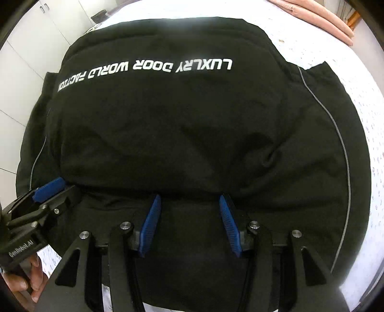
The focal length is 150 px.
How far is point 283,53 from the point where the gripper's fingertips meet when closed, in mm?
356

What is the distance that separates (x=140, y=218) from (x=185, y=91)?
10.3 centimetres

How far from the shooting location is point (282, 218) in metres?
0.105

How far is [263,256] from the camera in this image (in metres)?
0.050

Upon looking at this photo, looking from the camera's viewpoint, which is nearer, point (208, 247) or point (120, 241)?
point (120, 241)

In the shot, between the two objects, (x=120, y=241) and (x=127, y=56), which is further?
(x=127, y=56)

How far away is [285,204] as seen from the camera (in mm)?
108

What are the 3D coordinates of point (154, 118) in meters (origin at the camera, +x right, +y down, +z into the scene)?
(-0.028, -0.035, 0.115)

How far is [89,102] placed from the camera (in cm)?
11.3

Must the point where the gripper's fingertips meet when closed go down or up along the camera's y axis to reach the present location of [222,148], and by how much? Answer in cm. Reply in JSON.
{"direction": "up", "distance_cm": 4.6}

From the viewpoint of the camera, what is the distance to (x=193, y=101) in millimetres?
115

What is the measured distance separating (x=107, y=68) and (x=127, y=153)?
0.097 meters

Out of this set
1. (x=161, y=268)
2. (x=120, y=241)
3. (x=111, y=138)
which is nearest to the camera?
(x=120, y=241)

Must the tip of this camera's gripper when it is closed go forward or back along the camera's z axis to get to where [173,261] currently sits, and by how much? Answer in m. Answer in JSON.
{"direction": "back", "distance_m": 0.033}

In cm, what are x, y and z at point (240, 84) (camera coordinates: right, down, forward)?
(4.7, -6.9, 11.5)

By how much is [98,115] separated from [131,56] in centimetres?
7.0

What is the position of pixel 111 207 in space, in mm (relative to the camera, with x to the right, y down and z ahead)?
(-75, 45, 123)

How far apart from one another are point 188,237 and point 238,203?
0.167ft

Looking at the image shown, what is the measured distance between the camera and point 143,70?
0.115 m

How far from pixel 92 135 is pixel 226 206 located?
0.131m

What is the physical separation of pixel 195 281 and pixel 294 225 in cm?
9.6

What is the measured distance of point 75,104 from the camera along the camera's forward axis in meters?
0.113

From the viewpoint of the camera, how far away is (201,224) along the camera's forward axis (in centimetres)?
11.2

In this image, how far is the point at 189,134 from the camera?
11.6 cm

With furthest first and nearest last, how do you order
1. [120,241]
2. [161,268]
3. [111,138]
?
[111,138] → [161,268] → [120,241]

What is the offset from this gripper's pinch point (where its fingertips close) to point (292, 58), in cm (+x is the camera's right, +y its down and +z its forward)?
(23.5, -27.0, 8.1)

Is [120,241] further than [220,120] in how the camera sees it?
No
